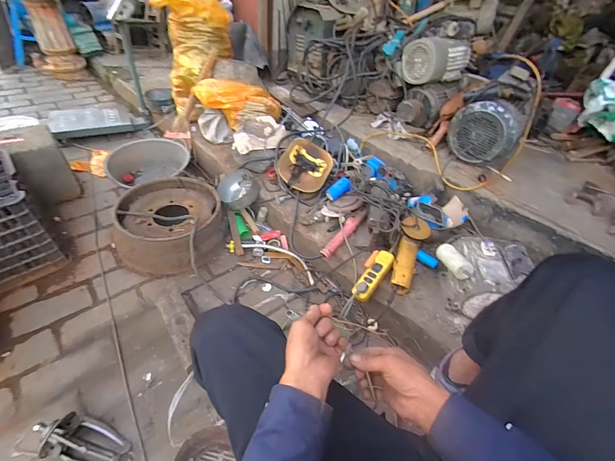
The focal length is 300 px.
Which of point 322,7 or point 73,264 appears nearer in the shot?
point 73,264

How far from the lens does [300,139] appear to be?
1349 mm

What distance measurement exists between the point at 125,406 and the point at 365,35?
1.961 m

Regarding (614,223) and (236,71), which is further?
(236,71)

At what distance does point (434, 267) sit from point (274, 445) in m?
0.881

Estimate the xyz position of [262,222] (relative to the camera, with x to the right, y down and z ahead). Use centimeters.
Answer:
(-20.6, -3.5, 138.0)

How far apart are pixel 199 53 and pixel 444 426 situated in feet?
6.207

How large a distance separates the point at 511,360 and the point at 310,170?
103.0 cm

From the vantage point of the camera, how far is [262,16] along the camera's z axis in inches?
69.55

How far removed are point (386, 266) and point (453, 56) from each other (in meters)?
1.118

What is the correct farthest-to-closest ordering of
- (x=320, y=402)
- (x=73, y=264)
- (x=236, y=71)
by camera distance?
1. (x=236, y=71)
2. (x=73, y=264)
3. (x=320, y=402)

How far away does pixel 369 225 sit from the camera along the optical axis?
1.064 meters

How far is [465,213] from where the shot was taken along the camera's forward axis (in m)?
1.148

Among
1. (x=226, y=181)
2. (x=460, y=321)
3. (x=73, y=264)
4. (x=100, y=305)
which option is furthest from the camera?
(x=226, y=181)

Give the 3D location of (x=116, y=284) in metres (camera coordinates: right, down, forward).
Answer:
(-0.702, 0.201, 1.115)

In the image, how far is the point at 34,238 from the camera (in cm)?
104.7

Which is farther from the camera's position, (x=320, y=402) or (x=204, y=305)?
(x=204, y=305)

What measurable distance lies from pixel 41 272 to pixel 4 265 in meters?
0.114

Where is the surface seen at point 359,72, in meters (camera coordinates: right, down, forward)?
(0.268, -0.814, 1.559)

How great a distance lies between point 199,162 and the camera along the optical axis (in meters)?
1.717

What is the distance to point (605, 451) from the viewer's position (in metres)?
0.403

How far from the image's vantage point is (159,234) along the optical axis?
116.2cm

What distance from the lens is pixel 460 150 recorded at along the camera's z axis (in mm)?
1311
